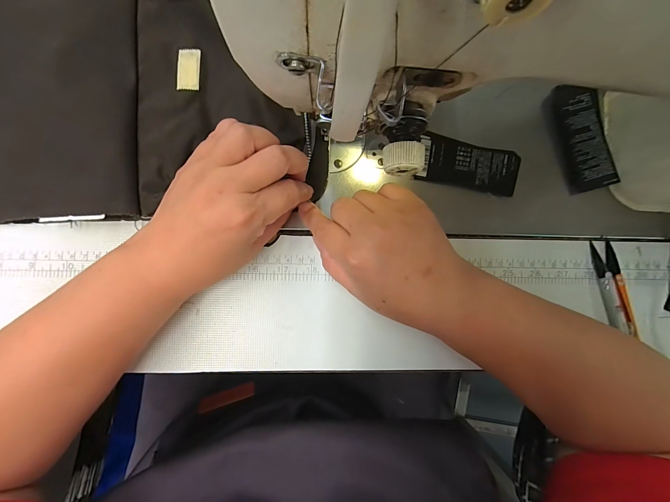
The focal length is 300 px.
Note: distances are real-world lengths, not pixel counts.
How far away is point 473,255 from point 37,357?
331 millimetres

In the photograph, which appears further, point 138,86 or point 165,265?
point 138,86

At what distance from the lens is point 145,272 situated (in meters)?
0.203

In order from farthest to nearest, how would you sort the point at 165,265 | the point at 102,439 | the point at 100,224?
the point at 102,439 > the point at 100,224 > the point at 165,265

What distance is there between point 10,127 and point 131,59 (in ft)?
0.372

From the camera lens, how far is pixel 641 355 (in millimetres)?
225

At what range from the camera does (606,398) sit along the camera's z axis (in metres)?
0.217

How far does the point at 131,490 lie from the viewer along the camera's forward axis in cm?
20.5

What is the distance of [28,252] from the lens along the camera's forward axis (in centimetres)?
25.2

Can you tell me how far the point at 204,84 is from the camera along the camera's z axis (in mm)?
262

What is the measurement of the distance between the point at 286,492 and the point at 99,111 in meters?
0.330

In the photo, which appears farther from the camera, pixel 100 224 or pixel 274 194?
pixel 100 224

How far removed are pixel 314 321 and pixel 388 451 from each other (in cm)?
11.3

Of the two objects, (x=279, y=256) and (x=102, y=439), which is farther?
(x=102, y=439)

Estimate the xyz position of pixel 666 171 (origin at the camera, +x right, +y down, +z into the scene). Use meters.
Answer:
(0.268, -0.064, 0.246)

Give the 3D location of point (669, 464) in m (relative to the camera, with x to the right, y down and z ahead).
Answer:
(0.210, 0.135, 0.191)

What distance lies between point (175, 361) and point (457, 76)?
0.282 m

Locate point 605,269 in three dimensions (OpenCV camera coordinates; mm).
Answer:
(247, 17, 278)

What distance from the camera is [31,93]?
0.247 meters

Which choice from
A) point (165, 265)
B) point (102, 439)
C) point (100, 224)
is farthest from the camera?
point (102, 439)

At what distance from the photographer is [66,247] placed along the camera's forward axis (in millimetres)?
253

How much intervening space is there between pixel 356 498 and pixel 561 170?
1.052 feet

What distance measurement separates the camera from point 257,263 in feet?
0.867
